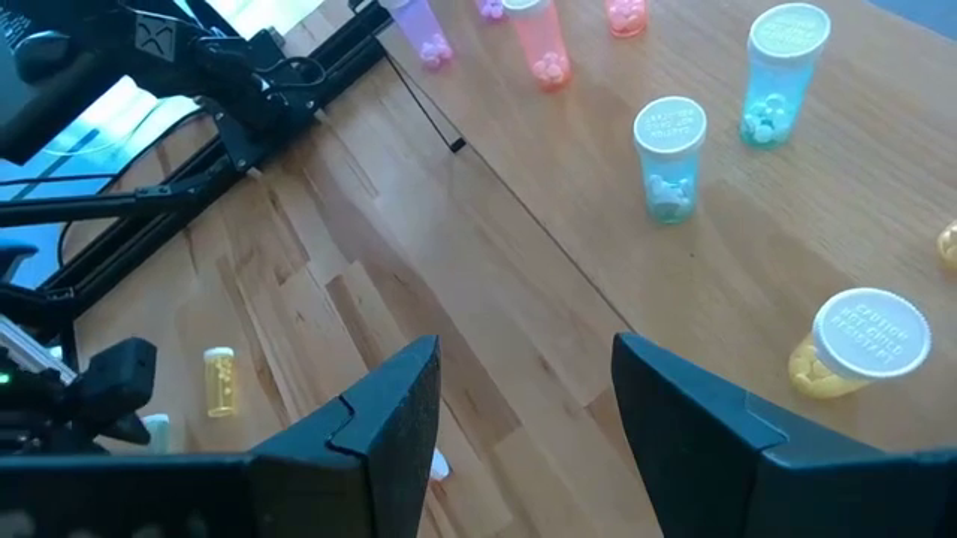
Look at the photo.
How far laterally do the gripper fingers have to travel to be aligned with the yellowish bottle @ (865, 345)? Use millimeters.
right 96
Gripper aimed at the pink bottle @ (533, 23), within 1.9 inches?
nope
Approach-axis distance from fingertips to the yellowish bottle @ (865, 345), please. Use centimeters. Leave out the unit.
2.4
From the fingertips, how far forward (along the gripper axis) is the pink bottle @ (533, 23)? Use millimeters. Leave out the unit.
183
